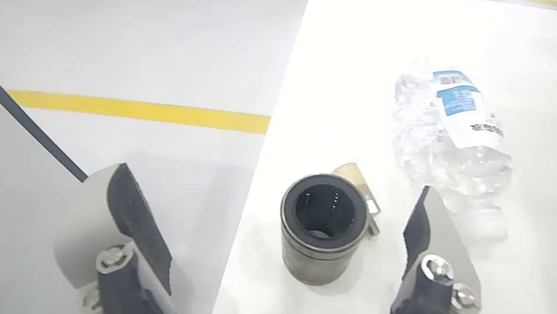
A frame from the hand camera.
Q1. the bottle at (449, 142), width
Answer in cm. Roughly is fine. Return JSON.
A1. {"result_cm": 8}

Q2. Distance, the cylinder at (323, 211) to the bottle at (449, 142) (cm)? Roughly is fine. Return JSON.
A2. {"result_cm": 12}

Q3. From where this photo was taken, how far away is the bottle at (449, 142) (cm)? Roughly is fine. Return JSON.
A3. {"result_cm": 22}

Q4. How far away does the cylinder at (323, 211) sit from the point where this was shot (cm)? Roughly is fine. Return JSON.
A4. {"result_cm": 19}

